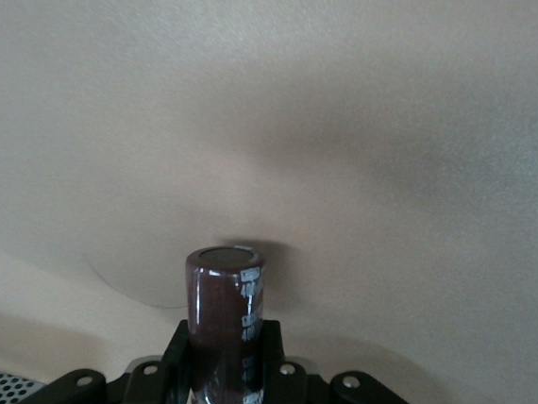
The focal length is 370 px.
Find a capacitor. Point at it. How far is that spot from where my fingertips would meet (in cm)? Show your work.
Where the fingertips would meet: at (228, 353), depth ≈ 16.4 cm
Capacitor: at (226, 329), depth ≈ 13.2 cm
Ahead = object depth - fingertip depth = 13.2 - 16.4 = -3.2 cm
Right of the fingertips ≈ 0.1 cm
Down from the fingertips ≈ -2.1 cm
Straight-line distance = √(ahead² + right² + down²) = √((-3.2)² + 0.1² + (-2.1)²) = 3.8 cm
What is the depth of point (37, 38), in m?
0.145
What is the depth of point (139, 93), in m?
0.145
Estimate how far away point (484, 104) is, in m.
0.124
